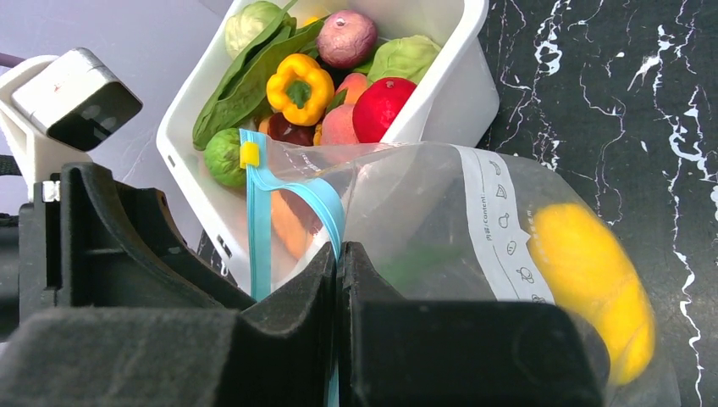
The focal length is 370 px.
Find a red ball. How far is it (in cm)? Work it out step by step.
Location: (382, 99)
Opposite edges: (357, 137), (397, 78)
Apparent size = √((397 − 357)² + (137 − 78)²) = 71 px
Actual size ≈ 6.0 cm
Distance from the camera = focal length × actual size / apparent size = 370 × 6.0 / 71 = 31.3 cm
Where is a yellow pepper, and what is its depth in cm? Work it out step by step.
Location: (300, 86)
Opposite edges: (282, 115), (318, 65)
Apparent size = √((318 − 282)² + (115 − 65)²) = 62 px
Actual size ≈ 6.7 cm
Distance from the camera = focal length × actual size / apparent size = 370 × 6.7 / 62 = 40.0 cm
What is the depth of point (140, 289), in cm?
15.9
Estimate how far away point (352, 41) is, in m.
0.428
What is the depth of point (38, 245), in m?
0.153
